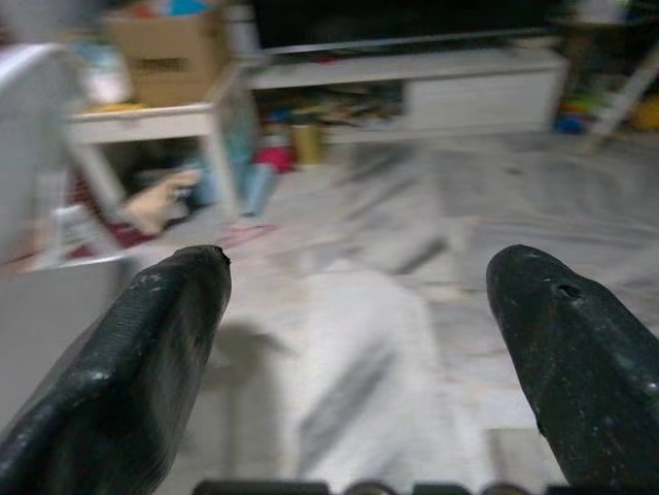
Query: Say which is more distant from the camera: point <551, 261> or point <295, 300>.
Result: Point <295, 300>.
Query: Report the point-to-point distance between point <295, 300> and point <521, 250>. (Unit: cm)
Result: 103.2 centimetres.
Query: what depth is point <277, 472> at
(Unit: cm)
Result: 79.2 centimetres.
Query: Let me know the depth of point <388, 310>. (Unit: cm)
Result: 105.0 centimetres.
